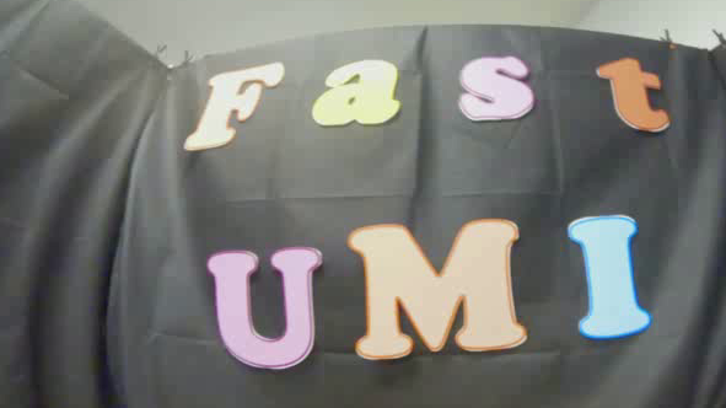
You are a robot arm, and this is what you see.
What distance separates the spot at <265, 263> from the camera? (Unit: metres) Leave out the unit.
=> 0.908
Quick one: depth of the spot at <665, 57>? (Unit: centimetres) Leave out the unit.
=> 94.7
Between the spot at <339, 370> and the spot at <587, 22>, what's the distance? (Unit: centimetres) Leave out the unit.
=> 267.0
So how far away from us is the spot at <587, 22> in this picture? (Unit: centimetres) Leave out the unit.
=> 211.8
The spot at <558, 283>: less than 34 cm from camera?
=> No.
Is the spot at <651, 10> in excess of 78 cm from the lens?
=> Yes.
